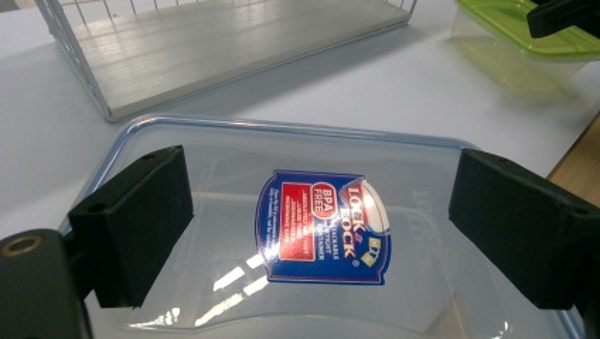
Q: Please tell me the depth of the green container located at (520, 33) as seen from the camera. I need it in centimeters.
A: 31.2 centimeters
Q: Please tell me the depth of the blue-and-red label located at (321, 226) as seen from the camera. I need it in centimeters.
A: 12.1 centimeters
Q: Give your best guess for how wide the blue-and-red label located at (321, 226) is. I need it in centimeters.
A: 5.3 centimeters
